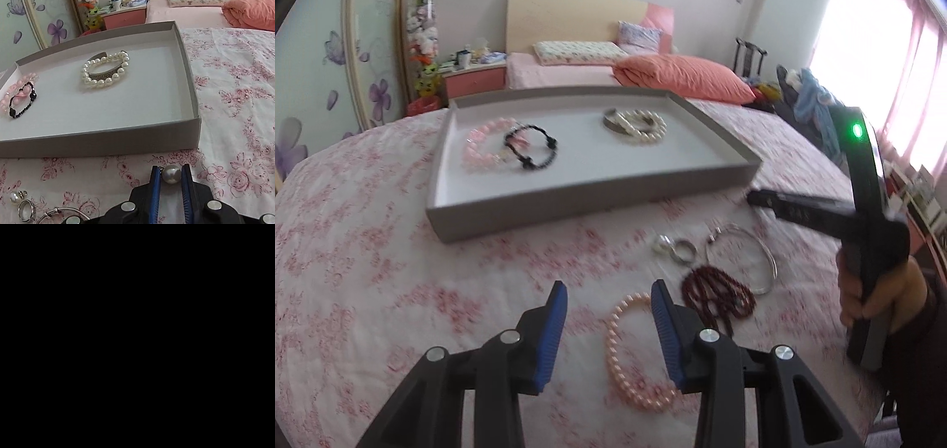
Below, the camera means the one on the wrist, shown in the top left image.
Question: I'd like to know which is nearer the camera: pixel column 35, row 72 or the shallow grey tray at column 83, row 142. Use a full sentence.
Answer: Weighing pixel column 35, row 72 against the shallow grey tray at column 83, row 142 for camera distance, the nearer is the shallow grey tray at column 83, row 142.

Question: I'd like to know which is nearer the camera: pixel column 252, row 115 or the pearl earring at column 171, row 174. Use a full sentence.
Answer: Weighing pixel column 252, row 115 against the pearl earring at column 171, row 174 for camera distance, the nearer is the pearl earring at column 171, row 174.

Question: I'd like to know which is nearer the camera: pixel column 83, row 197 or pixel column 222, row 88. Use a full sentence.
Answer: Weighing pixel column 83, row 197 against pixel column 222, row 88 for camera distance, the nearer is pixel column 83, row 197.

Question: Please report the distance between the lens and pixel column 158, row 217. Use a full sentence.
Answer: The depth at pixel column 158, row 217 is 4.1 inches.

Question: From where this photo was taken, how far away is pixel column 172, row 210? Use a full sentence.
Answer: In this image, the depth of pixel column 172, row 210 is roughly 4.2 inches.

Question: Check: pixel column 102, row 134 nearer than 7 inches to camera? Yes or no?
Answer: Yes.

